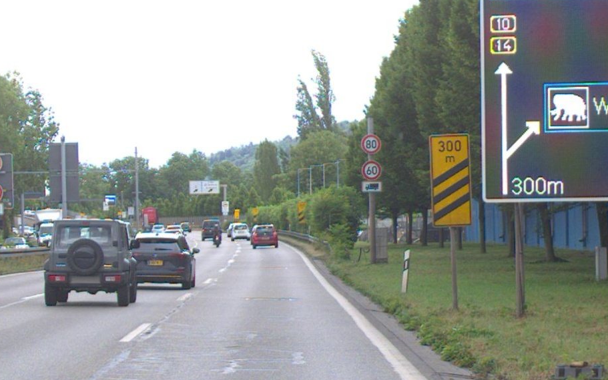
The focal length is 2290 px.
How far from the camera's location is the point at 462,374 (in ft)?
79.4

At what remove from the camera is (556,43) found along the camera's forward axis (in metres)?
34.7

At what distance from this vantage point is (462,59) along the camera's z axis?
66.4 metres

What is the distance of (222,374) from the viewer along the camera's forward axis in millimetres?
23634

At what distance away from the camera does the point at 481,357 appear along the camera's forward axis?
85.8 ft

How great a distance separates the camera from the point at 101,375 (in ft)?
76.3

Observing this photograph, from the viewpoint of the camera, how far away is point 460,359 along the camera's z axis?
88.1 ft

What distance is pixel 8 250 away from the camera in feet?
252

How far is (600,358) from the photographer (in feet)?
77.4
